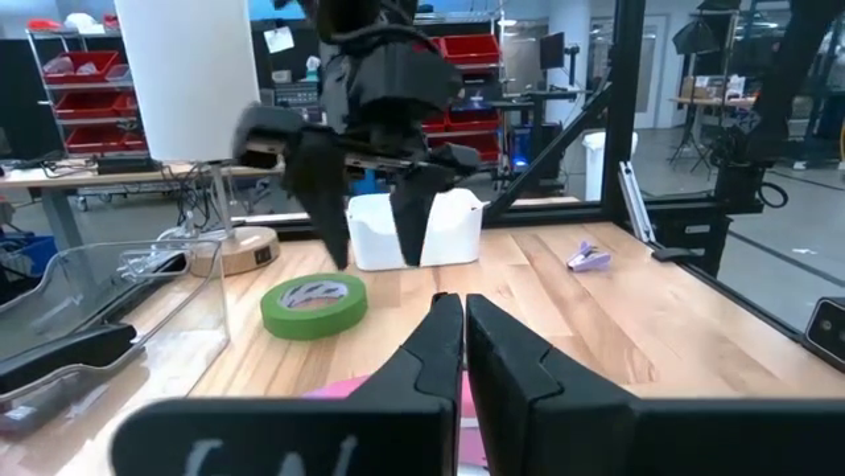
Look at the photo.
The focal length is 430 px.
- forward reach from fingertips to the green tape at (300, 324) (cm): 29.6
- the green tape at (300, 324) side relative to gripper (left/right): left
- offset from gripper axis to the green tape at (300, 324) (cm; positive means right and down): [-14.3, 17.9]
